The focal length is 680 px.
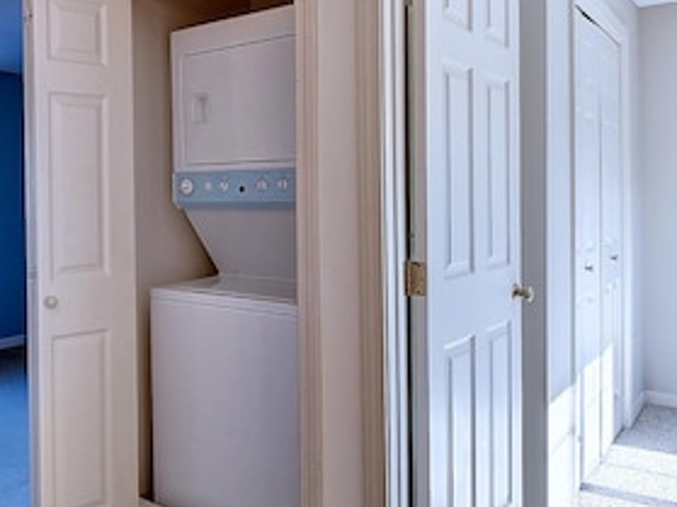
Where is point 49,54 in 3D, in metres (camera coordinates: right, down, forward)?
(-0.93, -0.65, 2.00)

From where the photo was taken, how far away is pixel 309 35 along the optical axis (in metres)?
1.84

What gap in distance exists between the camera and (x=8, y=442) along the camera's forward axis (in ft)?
11.6

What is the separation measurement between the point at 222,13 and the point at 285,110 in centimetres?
85

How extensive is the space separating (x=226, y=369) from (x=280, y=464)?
13.4 inches

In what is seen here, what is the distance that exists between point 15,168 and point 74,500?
14.2 ft

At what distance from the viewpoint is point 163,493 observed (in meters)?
2.52

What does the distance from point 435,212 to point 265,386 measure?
0.80m

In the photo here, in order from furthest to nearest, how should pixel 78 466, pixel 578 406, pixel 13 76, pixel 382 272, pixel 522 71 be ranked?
pixel 13 76 > pixel 578 406 > pixel 522 71 > pixel 78 466 > pixel 382 272

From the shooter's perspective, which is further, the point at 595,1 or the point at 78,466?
the point at 595,1

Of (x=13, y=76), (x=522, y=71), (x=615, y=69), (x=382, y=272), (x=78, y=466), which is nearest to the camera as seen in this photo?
(x=382, y=272)

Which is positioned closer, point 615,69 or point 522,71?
point 522,71

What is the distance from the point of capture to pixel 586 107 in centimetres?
326

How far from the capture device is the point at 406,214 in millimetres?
1902

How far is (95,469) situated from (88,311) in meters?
0.54

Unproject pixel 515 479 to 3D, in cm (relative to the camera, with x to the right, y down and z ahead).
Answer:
(55, 75, 257)

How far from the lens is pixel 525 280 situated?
2796 millimetres

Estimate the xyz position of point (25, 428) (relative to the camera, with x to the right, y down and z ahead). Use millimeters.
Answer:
(-1841, 1041, 3770)

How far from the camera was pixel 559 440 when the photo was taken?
114 inches

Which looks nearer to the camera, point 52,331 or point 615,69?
point 52,331

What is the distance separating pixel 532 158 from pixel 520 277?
0.45 meters

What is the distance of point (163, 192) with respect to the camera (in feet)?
8.53

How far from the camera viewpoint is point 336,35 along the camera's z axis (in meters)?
1.82
